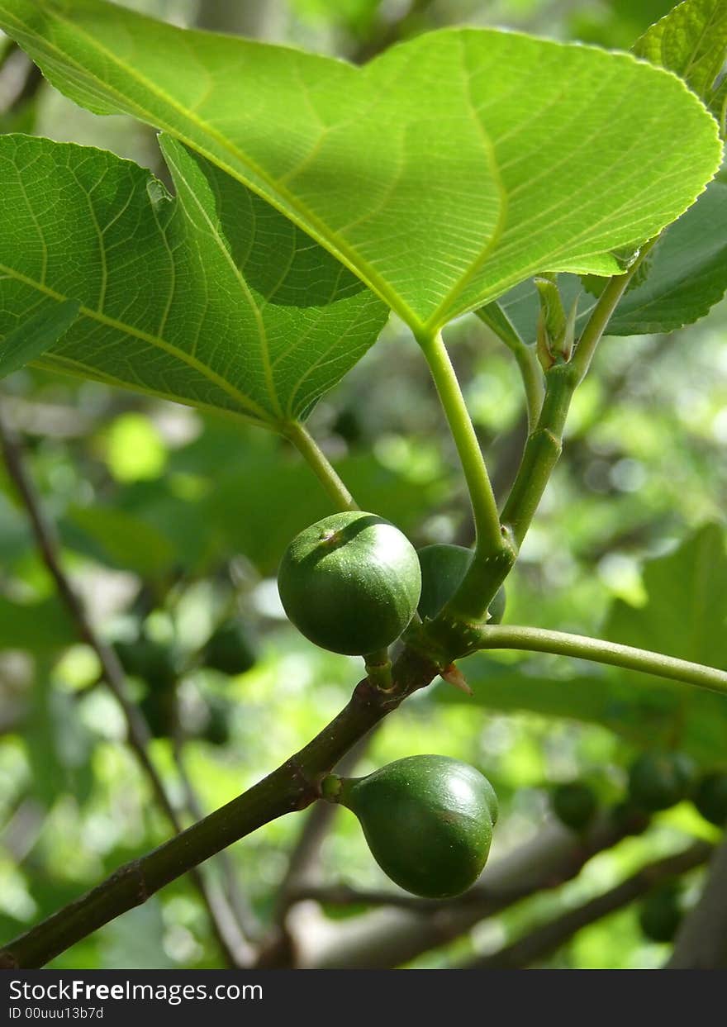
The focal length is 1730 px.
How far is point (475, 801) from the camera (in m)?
0.38
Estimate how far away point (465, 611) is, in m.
0.38
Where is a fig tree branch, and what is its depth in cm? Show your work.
Pixel: (457, 913)
Opposite edges: (296, 962), (648, 820)
Span in pixels = √((648 - 296)² + (962 - 820)²) = 380 px
Physical span ≈ 14.9 cm
Depth = focal length · physical span / span in pixels = 1730 · 14.9 / 380 = 67.8 cm
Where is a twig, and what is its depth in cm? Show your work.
Pixel: (590, 911)
Opposite edges: (464, 968), (710, 845)
Span in pixels = √((710 - 464)² + (968 - 845)²) = 275 px
Physical span ≈ 10.4 cm
Depth = focal length · physical span / span in pixels = 1730 · 10.4 / 275 = 65.4 cm
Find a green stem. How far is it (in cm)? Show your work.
Pixel: (558, 411)
Opposite edges: (515, 540), (652, 240)
Span in pixels = √((652 - 515)² + (540 - 240)²) = 330 px
Physical span ≈ 7.5 cm
Depth = focal length · physical span / span in pixels = 1730 · 7.5 / 330 = 39.3 cm
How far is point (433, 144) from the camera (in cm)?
35.5
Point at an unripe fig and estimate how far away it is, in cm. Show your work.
Pixel: (424, 822)
Opposite edges: (332, 777), (486, 861)
Span in pixels = √((486 - 332)² + (861 - 777)²) = 175 px
Physical span ≈ 3.8 cm
Depth = focal length · physical span / span in pixels = 1730 · 3.8 / 175 = 37.6 cm
